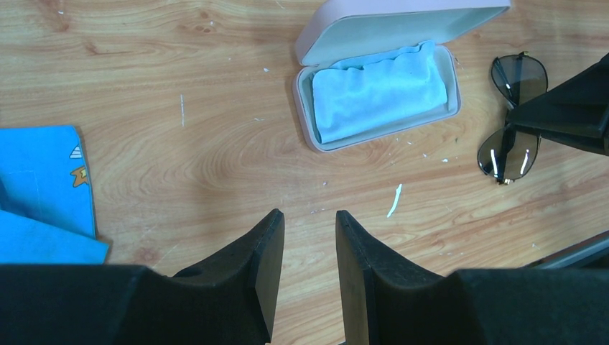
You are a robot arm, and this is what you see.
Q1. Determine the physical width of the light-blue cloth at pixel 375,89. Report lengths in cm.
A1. 5.9cm

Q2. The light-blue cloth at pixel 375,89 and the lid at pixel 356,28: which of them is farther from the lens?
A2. The light-blue cloth

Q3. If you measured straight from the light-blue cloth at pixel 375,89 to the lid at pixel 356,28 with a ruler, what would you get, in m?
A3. 0.064m

